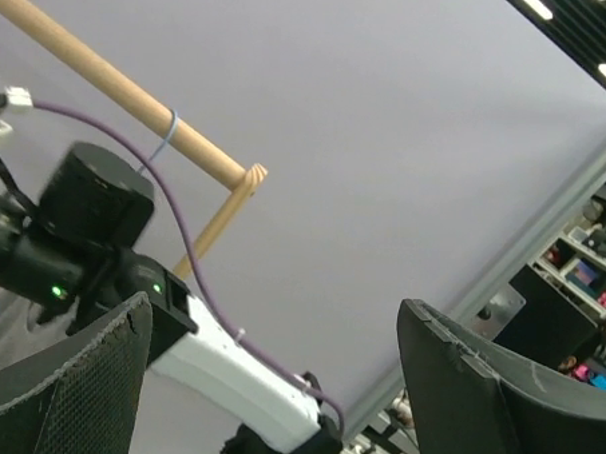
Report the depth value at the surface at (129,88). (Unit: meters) 0.534 m.
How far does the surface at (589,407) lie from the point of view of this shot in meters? 0.069 m.
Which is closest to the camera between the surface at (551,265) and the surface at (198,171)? The surface at (198,171).
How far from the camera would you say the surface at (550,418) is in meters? 0.066 m.
